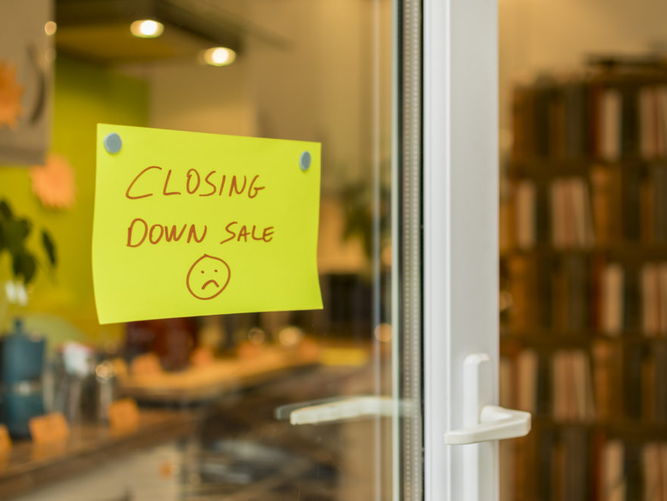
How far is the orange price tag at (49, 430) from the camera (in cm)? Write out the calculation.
Opposite edges: (30, 433), (68, 424)
Physical size ≈ 7.0 cm
Size in pixels = √((68 − 30)² + (433 − 424)²) = 39 px
Focal length ≈ 1080 px
Depth = focal length × physical size ÷ size in pixels = 1080 × 7.0 ÷ 39 = 193.8 cm
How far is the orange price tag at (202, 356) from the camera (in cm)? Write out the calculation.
Opposite edges: (191, 358), (214, 358)
Physical size ≈ 5.9 cm
Size in pixels = 214 − 191 = 23 px
Depth = focal length × physical size ÷ size in pixels = 1080 × 5.9 ÷ 23 = 277.0 cm
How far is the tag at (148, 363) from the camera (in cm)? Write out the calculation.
Opposite edges: (129, 366), (161, 366)
Physical size ≈ 7.5 cm
Size in pixels = 161 − 129 = 32 px
Depth = focal length × physical size ÷ size in pixels = 1080 × 7.5 ÷ 32 = 253.1 cm
